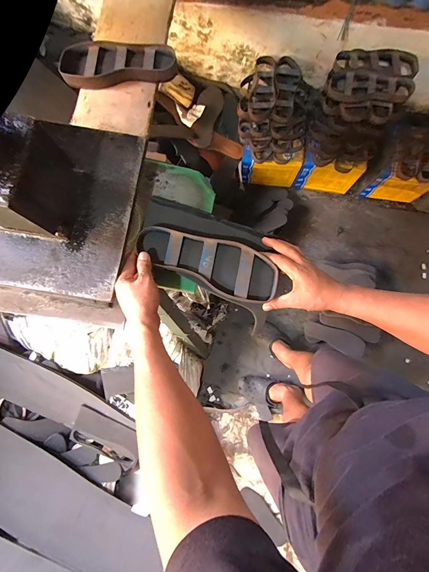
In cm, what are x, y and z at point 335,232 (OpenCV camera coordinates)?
(58.0, -25.9, 134.3)

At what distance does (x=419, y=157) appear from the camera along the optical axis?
1.130 m

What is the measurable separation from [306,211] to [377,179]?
1.021ft

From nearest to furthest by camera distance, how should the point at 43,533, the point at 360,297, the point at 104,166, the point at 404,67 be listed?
the point at 360,297 → the point at 104,166 → the point at 404,67 → the point at 43,533

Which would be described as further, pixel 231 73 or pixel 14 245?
pixel 231 73

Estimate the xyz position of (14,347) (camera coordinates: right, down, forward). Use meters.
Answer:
(-0.737, 0.224, 1.027)

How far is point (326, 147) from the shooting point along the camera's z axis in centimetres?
107.0

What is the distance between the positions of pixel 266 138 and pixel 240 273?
2.630 feet

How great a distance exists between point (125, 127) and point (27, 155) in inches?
13.52

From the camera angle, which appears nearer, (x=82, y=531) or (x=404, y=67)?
(x=404, y=67)

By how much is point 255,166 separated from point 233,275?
850mm

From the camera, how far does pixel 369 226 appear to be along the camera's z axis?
1.327 metres

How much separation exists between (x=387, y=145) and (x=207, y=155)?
0.696 metres

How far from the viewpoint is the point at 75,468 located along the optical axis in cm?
106.5

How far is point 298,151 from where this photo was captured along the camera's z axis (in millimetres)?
1127

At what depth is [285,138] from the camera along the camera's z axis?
1083mm

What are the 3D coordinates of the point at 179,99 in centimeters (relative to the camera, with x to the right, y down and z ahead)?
(-13.3, -70.7, 106.0)

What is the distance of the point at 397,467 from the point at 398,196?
1.356m

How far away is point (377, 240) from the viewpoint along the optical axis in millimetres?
1321

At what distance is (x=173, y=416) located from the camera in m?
0.304

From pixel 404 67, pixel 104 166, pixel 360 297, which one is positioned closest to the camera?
pixel 360 297

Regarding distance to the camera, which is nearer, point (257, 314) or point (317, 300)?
point (317, 300)

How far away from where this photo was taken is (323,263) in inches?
49.55
